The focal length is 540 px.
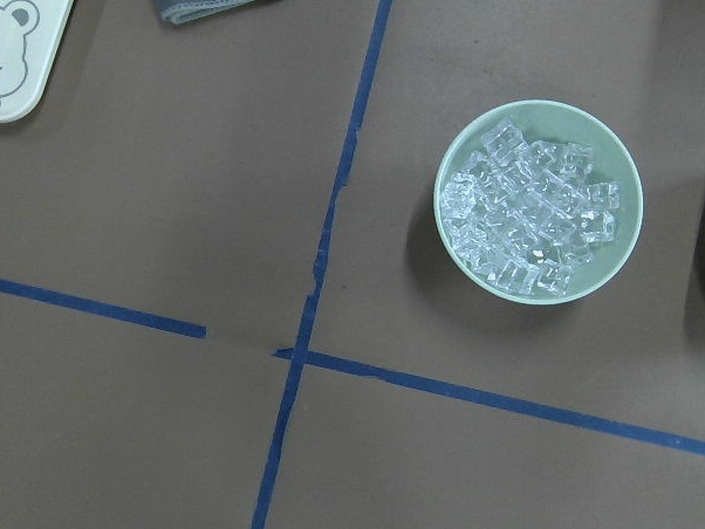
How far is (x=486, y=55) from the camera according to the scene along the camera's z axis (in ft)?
1.377

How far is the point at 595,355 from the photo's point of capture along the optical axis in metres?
0.401

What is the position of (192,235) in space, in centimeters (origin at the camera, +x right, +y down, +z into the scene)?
(-12.2, -2.2, 41.3)

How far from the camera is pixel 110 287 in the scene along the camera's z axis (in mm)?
410

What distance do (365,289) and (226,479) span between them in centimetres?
17.3

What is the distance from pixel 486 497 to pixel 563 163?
0.246 meters

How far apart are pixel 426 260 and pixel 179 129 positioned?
0.216m

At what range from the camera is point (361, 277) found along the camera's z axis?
1.338 ft

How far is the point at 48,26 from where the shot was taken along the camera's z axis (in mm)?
425

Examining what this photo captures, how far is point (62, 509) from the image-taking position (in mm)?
398

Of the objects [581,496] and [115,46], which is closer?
[581,496]

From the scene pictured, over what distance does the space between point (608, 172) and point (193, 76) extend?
315 millimetres

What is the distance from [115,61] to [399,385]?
335 millimetres

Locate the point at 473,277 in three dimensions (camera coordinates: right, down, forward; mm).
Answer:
(78, 9, 350)

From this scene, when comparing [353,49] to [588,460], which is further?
[353,49]

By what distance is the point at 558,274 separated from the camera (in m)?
0.363

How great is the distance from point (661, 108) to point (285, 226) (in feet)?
0.991

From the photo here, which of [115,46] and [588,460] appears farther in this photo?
[115,46]

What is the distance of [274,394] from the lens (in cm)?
40.2

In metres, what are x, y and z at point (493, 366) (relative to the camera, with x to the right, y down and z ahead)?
(0.104, 0.076, 0.401)

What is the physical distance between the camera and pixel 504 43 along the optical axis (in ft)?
1.379
